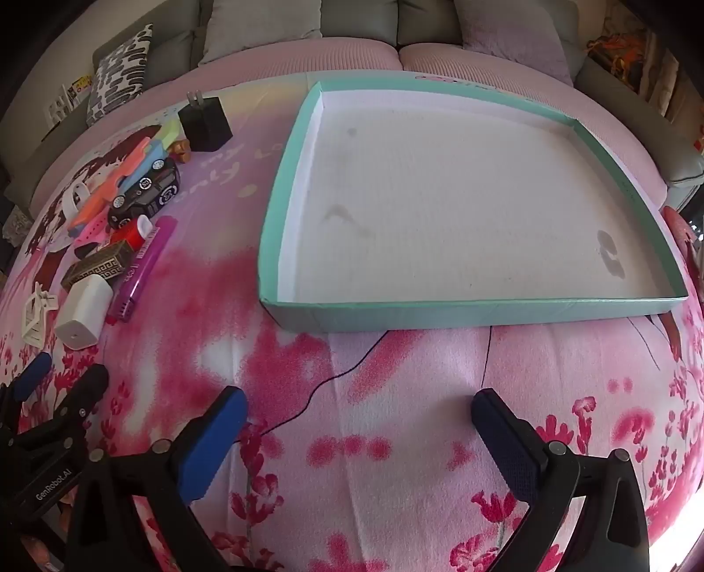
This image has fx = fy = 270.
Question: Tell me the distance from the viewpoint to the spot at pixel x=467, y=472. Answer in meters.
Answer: 0.088 meters

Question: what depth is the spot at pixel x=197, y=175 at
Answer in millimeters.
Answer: 180 millimeters

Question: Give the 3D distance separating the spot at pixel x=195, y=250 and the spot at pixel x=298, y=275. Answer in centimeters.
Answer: 7.4 centimeters

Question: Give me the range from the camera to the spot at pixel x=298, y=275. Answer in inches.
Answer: 5.1 inches

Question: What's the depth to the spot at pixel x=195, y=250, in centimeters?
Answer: 14.1 centimeters

